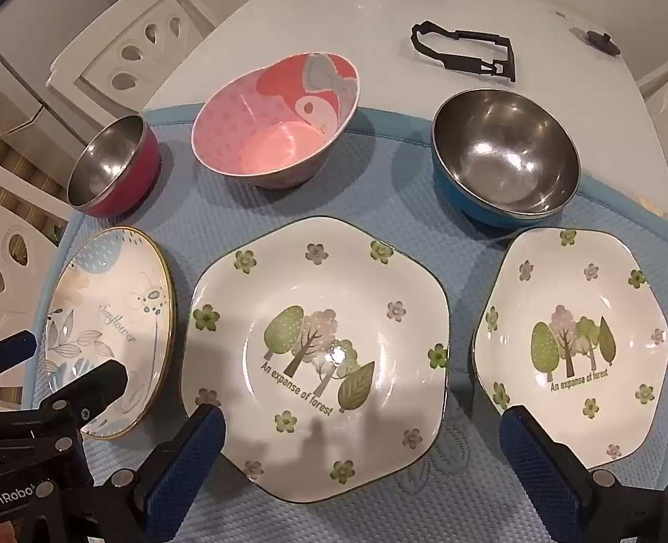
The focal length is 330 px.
Is the blue steel bowl at <504, 162> at a shallower depth than the smaller forest plate at <572, 341>? True or false?
False.

Find the distance between the pink cartoon bowl at <276, 118> and the camera. Use centimetres.
27.6 centimeters.

Of the two, the round Sunflower plate at <107, 331> and the red steel bowl at <111, 166>, which one is farther back?
The red steel bowl.

